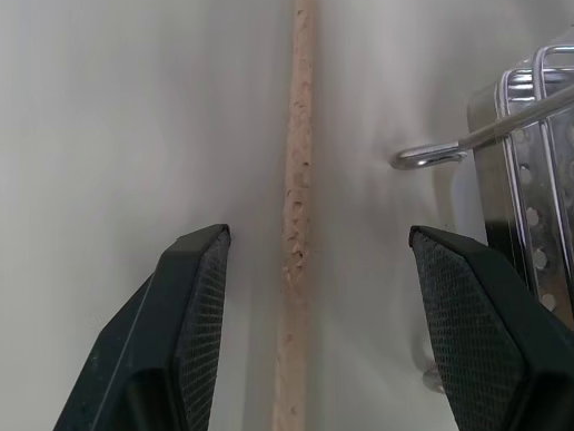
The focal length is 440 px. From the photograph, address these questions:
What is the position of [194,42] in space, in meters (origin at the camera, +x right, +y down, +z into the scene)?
(-0.025, -0.046, 0.115)

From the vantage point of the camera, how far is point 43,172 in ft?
0.344

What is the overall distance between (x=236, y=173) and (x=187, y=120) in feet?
0.061

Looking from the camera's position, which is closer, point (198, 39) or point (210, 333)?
point (210, 333)

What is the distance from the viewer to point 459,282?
77 mm

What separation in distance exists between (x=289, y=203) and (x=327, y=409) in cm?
5.0

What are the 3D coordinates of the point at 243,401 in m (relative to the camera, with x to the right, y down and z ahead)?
(-0.010, 0.042, 0.101)

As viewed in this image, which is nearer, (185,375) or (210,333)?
(185,375)

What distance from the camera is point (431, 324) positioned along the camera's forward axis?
0.316 ft

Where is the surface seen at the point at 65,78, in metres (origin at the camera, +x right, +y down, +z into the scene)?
(-0.056, -0.035, 0.109)

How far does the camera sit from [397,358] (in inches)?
4.38

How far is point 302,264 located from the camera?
0.105 m

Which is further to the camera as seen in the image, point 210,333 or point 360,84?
point 360,84

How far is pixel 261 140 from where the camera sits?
0.112 meters

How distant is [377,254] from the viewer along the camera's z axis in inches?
4.47

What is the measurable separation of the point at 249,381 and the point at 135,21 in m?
0.095

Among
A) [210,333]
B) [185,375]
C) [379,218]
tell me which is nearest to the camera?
[185,375]

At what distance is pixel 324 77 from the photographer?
0.386ft

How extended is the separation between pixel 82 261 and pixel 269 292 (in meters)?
0.045

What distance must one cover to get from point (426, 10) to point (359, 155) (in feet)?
0.166

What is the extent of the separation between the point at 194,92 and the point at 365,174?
0.161ft

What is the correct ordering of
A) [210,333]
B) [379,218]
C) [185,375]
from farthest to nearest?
1. [379,218]
2. [210,333]
3. [185,375]

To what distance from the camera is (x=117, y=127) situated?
0.109 meters
